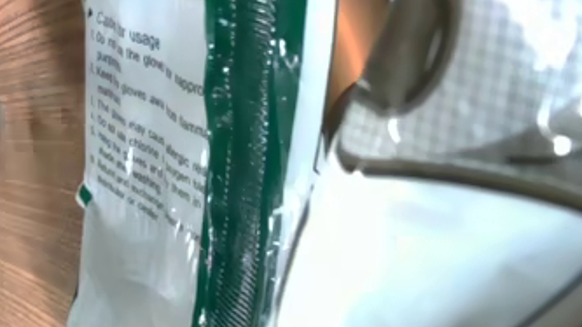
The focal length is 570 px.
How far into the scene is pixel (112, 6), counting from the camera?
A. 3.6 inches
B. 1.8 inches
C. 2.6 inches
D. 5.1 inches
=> D.
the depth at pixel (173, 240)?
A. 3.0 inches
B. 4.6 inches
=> B.
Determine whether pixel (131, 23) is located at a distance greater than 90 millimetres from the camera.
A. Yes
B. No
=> A.
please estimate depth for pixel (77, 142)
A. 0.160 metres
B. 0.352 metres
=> A.
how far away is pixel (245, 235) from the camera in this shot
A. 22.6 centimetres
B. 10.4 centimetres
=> B.
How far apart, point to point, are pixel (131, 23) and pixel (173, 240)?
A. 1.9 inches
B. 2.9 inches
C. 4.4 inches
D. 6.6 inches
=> A.
